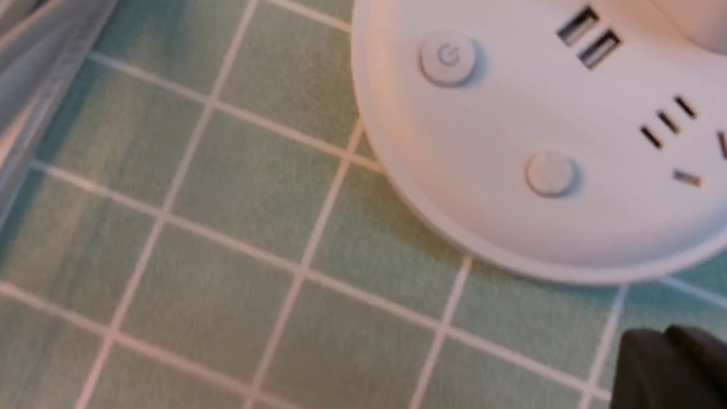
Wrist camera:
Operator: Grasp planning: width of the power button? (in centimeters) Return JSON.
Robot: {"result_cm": 1.5}
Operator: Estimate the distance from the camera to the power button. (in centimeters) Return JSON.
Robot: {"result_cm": 17.8}
